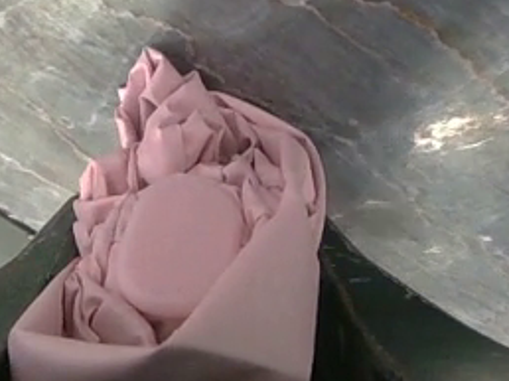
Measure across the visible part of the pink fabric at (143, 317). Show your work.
Real span: about 3.3 cm
Edge pixels: (28, 310), (314, 328)
Apparent span = sqrt((314 - 28)^2 + (328 - 310)^2) = 287 px
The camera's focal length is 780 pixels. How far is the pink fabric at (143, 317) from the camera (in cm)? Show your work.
Depth = focal length * real span / apparent span = 780 * 3.3 / 287 = 9.0 cm
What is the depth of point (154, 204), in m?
0.106
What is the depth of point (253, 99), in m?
0.130
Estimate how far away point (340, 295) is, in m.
0.096
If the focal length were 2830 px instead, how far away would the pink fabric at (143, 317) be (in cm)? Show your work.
Depth = focal length * real span / apparent span = 2830 * 3.3 / 287 = 32.5 cm
